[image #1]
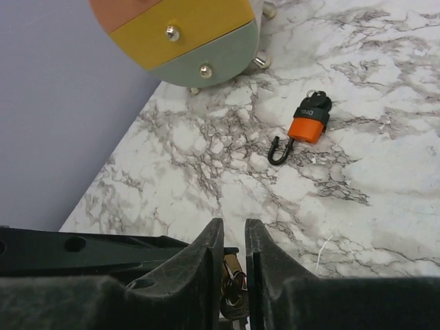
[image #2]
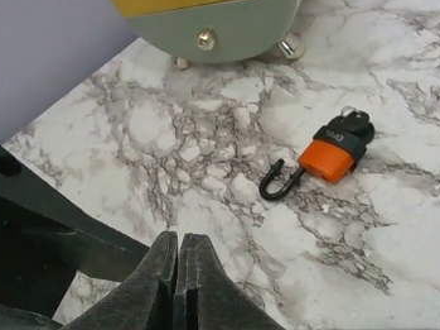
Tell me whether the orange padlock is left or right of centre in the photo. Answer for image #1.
right
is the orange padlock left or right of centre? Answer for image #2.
right
